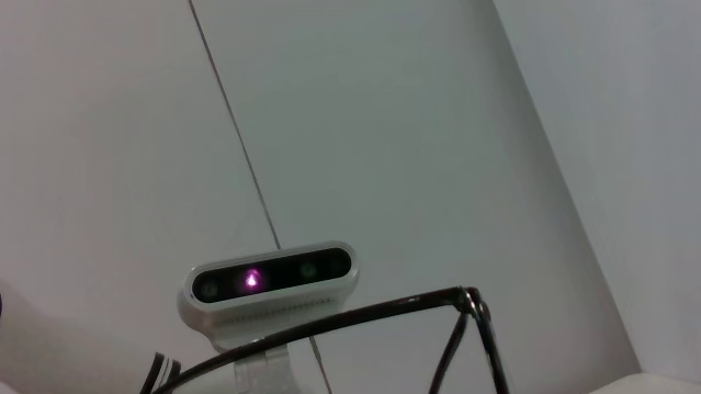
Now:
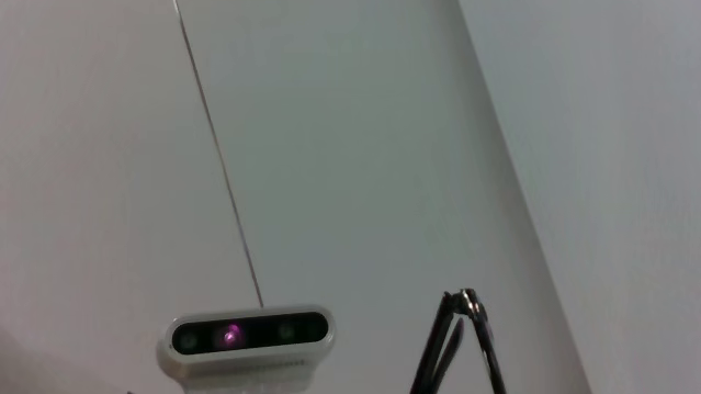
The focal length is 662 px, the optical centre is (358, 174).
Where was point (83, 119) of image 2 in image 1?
[95, 85]
